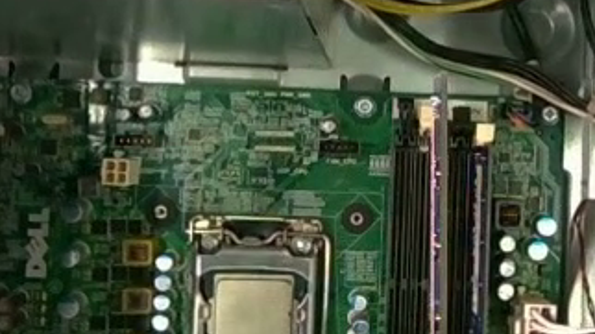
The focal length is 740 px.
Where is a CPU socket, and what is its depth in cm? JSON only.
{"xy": [257, 268], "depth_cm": 27.7}
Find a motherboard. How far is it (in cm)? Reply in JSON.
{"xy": [174, 253], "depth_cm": 28.0}
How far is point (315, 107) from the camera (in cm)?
28.6
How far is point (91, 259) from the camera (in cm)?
28.0
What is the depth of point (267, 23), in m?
0.180
